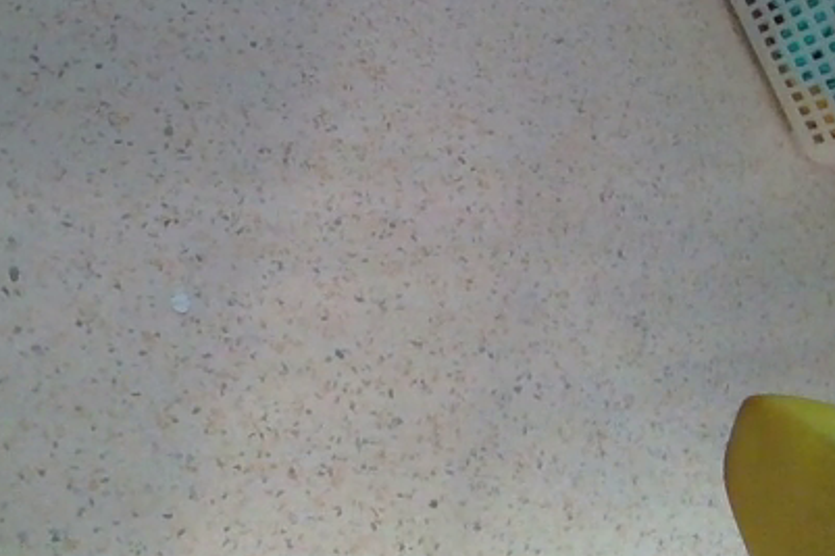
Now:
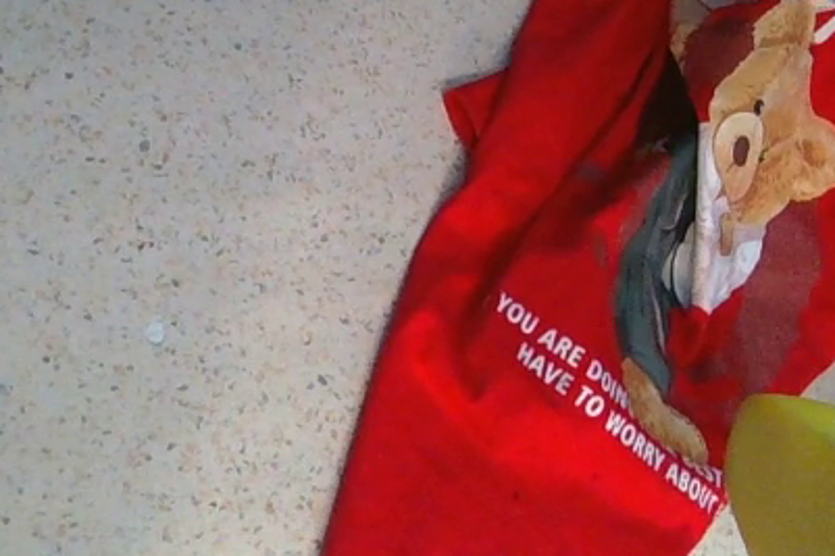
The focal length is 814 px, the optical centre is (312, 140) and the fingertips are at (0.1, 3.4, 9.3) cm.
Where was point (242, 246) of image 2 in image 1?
[261, 226]
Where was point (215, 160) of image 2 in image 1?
[234, 146]
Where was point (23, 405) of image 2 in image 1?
[58, 365]
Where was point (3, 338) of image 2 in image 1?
[39, 302]
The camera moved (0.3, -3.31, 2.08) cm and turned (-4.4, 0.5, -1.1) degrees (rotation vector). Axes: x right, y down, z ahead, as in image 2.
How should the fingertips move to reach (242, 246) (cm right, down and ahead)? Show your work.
Match in image 1: (261, 226)
Lens distortion: small
With the camera's turn undone = (261, 226) rotated by (4.4, -0.5, 1.1) degrees = (253, 162)
Disparity in y = 162 - 246 = -84 px
Pixels from centre = 162 - 140 = 22 px
Depth = (focal length * move down - pixels from centre * move ahead) / disparity = (814 * (-3.31) - 22 * 2.08) / (-84) = (-2694.34 - 45.76) / (-84) = -2740.1 / (-84) = 32.6 cm
Right of the camera = (x - centre x) * depth / focal length = (242 - 312) * 32.6 / 814 = -2.8 cm
Down from the camera = (y - centre y) * depth / focal length = (246 - 140) * 32.6 / 814 = 4.2 cm
Offset = (right, down, depth) - fingertips = (-2.8, 4.2, 32.6) - (0.1, 3.4, 9.3) = (-2.9, 0.8, 23.3) cm
Between the fingers? no
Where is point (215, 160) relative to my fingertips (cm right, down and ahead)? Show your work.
Match in image 1: (234, 146)
Lens distortion: small
With the camera's turn undone = (234, 146) rotated by (4.4, -0.5, 1.1) degrees = (227, 82)
Disparity in y = 82 - 160 = -78 px
Pixels from centre = 82 - 140 = -58 px
Depth = (focal length * move down - pixels from centre * move ahead) / disparity = (814 * (-3.31) - (-58) * 2.08) / (-78) = (-2694.34 - (-120.64)) / (-78) = -2573.7 / (-78) = 33.0 cm
Right of the camera = (x - centre x) * depth / focal length = (215 - 312) * 33.0 / 814 = -3.9 cm
Down from the camera = (y - centre y) * depth / focal length = (160 - 140) * 33.0 / 814 = 0.8 cm
Offset = (right, down, depth) - fingertips = (-3.9, 0.8, 33.0) - (0.1, 3.4, 9.3) = (-4.0, -2.6, 23.7) cm
Between the fingers? no
